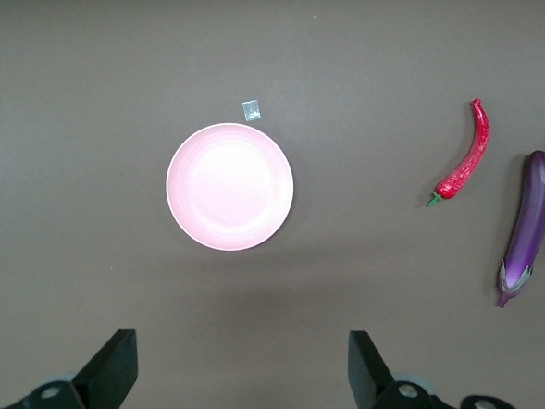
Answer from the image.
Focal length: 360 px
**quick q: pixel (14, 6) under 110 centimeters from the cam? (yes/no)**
Yes

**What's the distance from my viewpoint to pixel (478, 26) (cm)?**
Around 55.0 centimeters

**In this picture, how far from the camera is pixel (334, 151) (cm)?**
Around 57.0 centimeters

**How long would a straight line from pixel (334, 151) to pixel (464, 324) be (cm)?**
Around 35.8 centimeters

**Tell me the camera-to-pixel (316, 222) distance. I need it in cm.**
Around 58.2 centimeters

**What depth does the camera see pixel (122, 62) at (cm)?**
Around 56.1 centimeters

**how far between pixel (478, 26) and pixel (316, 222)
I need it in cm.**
Around 39.1 centimeters

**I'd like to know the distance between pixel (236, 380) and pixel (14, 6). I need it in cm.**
Around 70.7 centimeters

